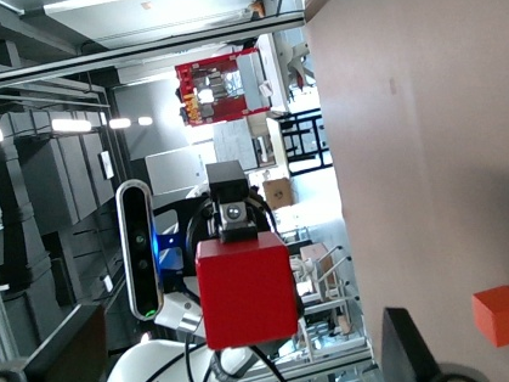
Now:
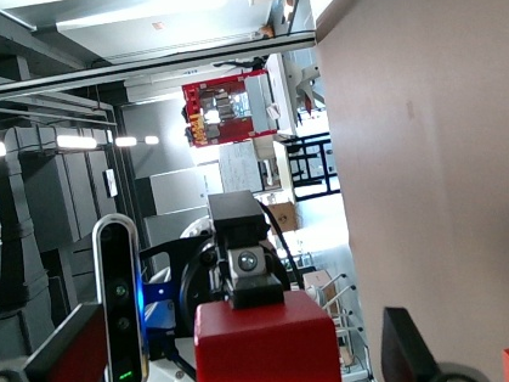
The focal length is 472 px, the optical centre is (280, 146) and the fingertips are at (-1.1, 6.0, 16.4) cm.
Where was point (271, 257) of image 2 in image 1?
[252, 209]
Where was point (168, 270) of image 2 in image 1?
[176, 224]
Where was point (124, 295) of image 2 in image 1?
[143, 242]
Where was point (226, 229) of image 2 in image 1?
[218, 189]
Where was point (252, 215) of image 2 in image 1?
[238, 179]
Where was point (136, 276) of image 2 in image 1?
[152, 228]
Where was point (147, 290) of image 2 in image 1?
[160, 239]
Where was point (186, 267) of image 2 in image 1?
[190, 221]
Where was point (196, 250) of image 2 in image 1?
[198, 207]
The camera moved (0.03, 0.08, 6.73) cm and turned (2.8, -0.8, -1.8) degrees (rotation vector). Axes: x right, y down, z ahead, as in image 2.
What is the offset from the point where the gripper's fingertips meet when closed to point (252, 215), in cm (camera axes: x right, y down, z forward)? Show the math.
In image 1: (238, 179)
Lens distortion: small
Without the rotation = (238, 179) rotated by (-2.8, 0.8, 1.8) degrees = (243, 201)
Disparity in y = 201 - 215 = -14 px
Pixels from centre = 201 - 146 = 55 px
Depth = (focal length * move down - pixels from centre * move ahead) / disparity = (472 * 0.08 - 55 * 6.73) / (-14) = (37.76 - 370.15) / (-14) = -332.39 / (-14) = 23.7 cm
Right of the camera = (x - centre x) * depth / focal length = (252 - 280) * 23.7 / 472 = -1.4 cm
Down from the camera = (y - centre y) * depth / focal length = (215 - 146) * 23.7 / 472 = 3.5 cm
Offset = (right, down, depth) - fingertips = (-1.4, 3.5, 23.7) - (-1.1, 6.0, 16.4) = (-0.3, -2.5, 7.3) cm
Between the fingers? no
